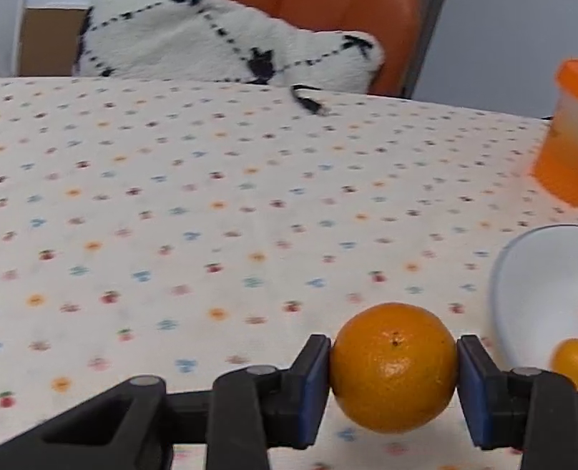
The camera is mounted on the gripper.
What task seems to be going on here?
The gripper seems to be picking up or moving an orange citrus fruit.
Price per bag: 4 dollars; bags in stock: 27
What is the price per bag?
The price per bag is 4 dollars.
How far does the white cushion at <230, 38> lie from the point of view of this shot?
The white cushion at <230, 38> sits about 29.5 inches away.
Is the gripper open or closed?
Closed around an object
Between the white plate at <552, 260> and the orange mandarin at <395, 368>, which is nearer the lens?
Closer: the orange mandarin
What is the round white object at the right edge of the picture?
A white plate or bowl
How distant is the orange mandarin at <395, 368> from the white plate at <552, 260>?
Around 7.7 inches, point to point.
